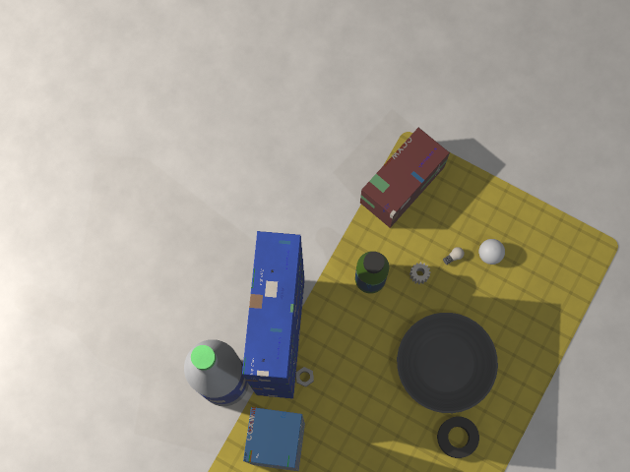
- how far away is the ball at column 491, row 251 from the camera in this shot
Use centimeters. Return JSON.
- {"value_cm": 164}
- Estimate how far from the lens the point at column 620, row 290 is. Use centimeters. Return JSON.
- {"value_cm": 166}
- which one is more distant the plate at column 447, row 363 or the box at column 275, row 315
Return JSON.
- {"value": "plate"}
- Looking at this photo, what's the depth of the point at column 374, row 269 in centimeters? Return JSON.
- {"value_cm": 154}
- Give me the direct distance from the point at column 315, row 419 to the plate at column 447, row 363. Use centimeters. Return JSON.
- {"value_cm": 22}
- How far does the point at column 315, row 419 lie from the point of view of this shot in centimeters? Return JSON.
- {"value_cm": 162}
- Does the gap between the lens and the point at column 19, row 254 exceed 70 cm? Return JSON.
- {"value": true}
- how far is the box at column 275, row 315 from the ball at column 491, row 251 in real life
Use centimeters. Return JSON.
- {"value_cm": 43}
